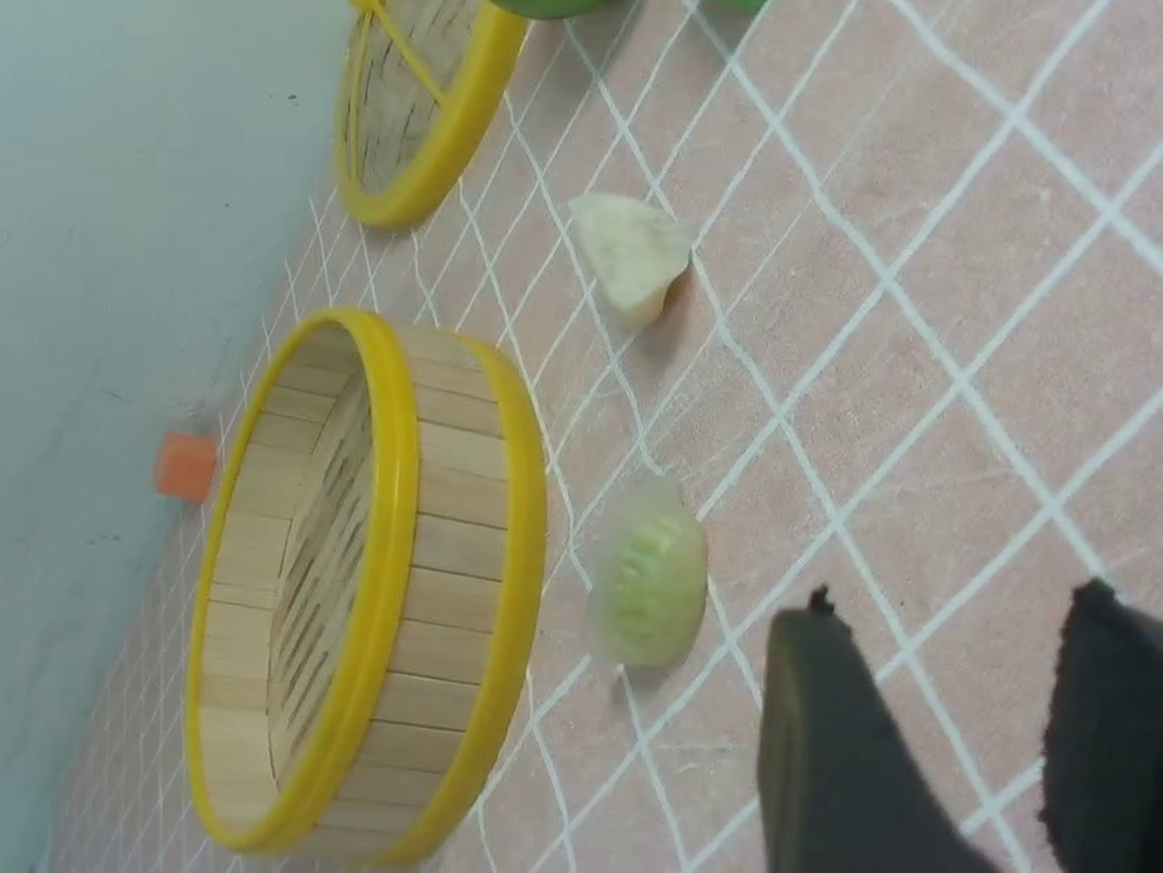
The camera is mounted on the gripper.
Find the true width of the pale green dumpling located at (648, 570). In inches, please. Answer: Approximately 1.3 inches
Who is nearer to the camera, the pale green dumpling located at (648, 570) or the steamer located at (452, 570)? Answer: The pale green dumpling
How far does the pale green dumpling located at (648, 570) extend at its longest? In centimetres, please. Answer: Approximately 6.2 centimetres
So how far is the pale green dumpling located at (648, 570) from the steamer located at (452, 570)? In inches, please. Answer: Approximately 3.7 inches
